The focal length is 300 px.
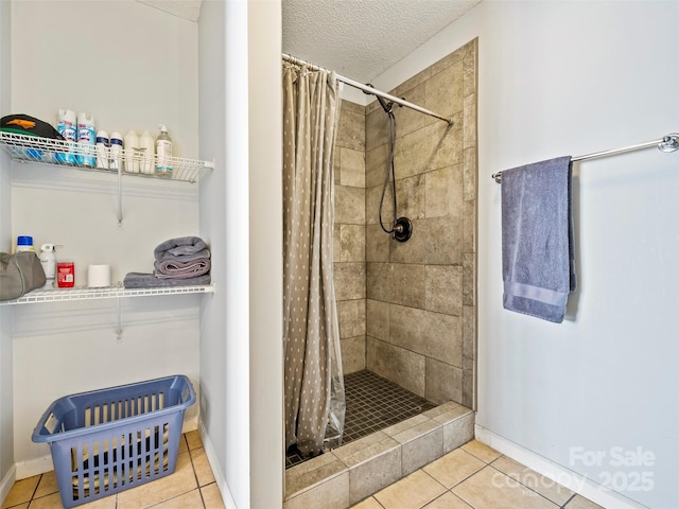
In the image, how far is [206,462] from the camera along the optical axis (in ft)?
4.95

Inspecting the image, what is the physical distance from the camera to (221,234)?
1.35 metres

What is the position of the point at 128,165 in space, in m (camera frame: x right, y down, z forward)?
(-1.07, -0.45, 1.55)

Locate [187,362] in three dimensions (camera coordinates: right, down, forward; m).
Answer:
(-0.89, 0.63, 1.78)

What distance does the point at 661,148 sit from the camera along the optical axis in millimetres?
1062

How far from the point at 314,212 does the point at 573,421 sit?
4.84 feet

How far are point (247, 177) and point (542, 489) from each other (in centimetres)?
178

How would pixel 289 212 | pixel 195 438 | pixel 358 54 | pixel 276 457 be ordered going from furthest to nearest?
pixel 358 54
pixel 195 438
pixel 289 212
pixel 276 457

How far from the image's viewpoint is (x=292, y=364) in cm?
145

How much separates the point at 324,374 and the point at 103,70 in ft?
6.27

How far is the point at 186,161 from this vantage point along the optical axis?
1.47 metres

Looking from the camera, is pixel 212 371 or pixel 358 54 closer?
pixel 212 371

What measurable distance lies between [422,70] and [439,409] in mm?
2143

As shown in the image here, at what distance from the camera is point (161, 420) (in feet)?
4.47

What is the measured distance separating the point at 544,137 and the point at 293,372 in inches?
63.9

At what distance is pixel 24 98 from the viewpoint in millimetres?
1392

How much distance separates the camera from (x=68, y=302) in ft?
4.92

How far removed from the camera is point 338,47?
206cm

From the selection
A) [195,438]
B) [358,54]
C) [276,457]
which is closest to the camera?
[276,457]

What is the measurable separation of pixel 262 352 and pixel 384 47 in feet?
6.93

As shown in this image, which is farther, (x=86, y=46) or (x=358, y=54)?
(x=358, y=54)

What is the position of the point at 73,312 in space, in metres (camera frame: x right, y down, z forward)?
(-1.32, 0.29, 1.51)

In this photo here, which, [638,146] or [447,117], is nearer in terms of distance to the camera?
[638,146]
